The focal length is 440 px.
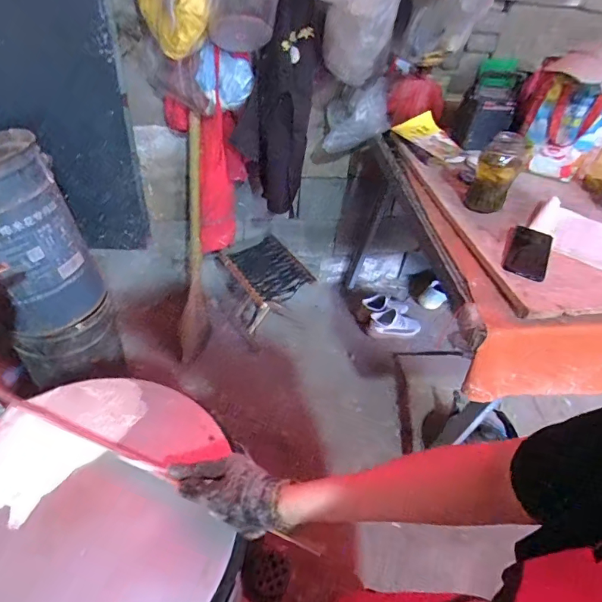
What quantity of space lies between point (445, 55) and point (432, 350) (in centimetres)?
105.3

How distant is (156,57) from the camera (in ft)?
4.17

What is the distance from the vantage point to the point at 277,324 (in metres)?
1.68

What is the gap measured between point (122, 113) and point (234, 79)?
42.3cm

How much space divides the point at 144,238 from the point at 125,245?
7.6cm

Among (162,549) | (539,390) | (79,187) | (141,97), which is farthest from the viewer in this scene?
(79,187)

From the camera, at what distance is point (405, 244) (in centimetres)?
190.3

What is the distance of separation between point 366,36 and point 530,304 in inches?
30.02

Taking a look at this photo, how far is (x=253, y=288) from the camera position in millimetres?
1587

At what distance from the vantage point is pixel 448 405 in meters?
1.63

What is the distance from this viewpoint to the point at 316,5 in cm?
106.0

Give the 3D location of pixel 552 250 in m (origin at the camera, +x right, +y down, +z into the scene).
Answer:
(0.539, -0.107, 0.936)

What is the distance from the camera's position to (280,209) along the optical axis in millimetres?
1684

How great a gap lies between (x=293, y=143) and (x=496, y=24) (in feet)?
2.71

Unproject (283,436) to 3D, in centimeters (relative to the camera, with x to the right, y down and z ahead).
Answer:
(-5.6, 43.1, 138.9)

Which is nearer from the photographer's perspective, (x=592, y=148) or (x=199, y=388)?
(x=592, y=148)

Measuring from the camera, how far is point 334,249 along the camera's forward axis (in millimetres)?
1930

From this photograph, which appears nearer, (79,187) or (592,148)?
(592,148)

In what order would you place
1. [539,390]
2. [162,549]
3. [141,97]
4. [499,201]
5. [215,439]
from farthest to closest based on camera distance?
[141,97] → [499,201] → [539,390] → [215,439] → [162,549]

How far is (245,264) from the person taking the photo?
65.42 inches

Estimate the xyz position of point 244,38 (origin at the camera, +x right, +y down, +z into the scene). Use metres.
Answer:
(-0.148, -0.686, 1.144)

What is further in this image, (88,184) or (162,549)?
(88,184)

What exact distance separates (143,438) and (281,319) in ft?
3.77
